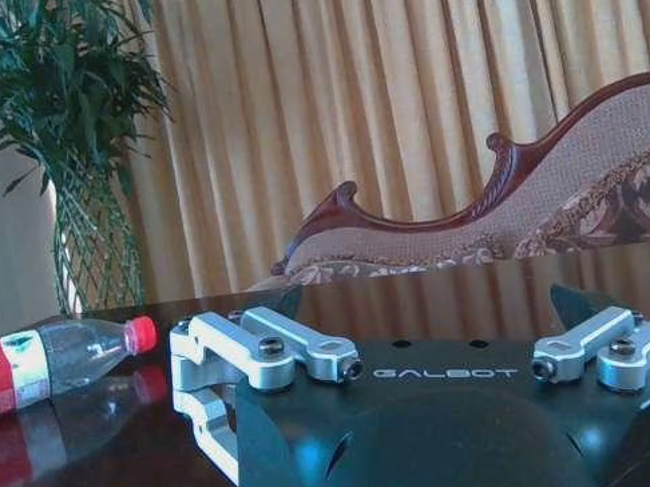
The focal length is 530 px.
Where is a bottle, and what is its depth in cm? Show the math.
Position in the image: (55, 357)
Edge pixels: (50, 324), (72, 387)
Apparent size = sqrt((72 - 50)^2 + (387 - 324)^2) = 67 px
Real size: about 5.7 cm
Depth = focal length * real size / apparent size = 530 * 5.7 / 67 = 45.1 cm
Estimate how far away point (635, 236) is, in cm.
142.0
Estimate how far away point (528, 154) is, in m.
1.810
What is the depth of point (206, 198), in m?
2.675
